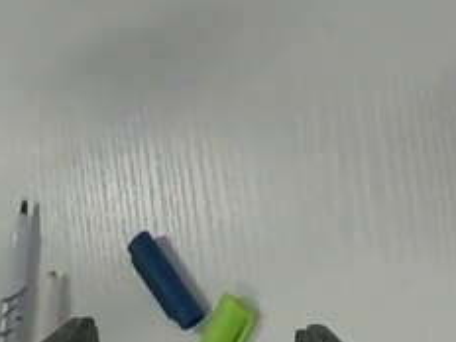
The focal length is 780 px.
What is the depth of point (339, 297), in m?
0.28
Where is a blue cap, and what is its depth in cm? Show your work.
Pixel: (154, 266)
Edges: (135, 238), (194, 324)
Apparent size = √((194 − 135)² + (324 − 238)²) = 104 px
Physical size ≈ 4.2 cm
Depth = focal length × physical size ÷ apparent size = 780 × 4.2 ÷ 104 = 31.5 cm
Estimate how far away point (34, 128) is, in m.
0.35
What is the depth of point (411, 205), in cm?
27.2
